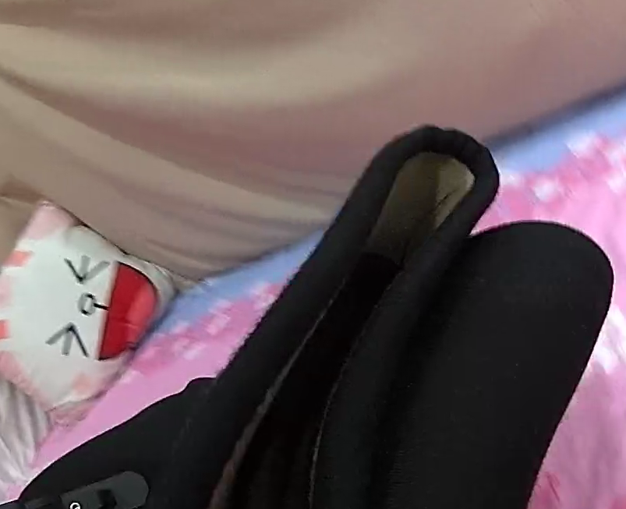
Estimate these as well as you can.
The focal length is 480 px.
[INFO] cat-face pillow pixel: (70, 311)
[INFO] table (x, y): not in this picture
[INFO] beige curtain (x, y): (257, 15)
